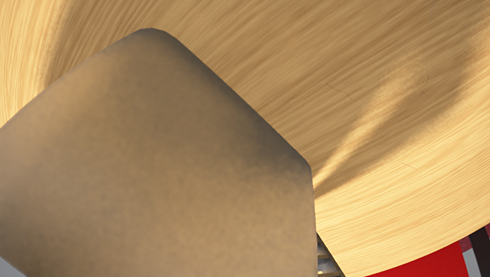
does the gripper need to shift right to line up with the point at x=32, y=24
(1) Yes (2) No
(2) No
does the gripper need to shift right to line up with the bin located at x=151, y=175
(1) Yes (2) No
(2) No
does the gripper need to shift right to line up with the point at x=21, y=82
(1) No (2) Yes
(1) No
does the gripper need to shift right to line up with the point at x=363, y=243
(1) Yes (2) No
(1) Yes
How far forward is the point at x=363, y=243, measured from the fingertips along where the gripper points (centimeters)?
1.0 cm
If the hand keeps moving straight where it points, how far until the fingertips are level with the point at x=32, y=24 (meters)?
0.008 m
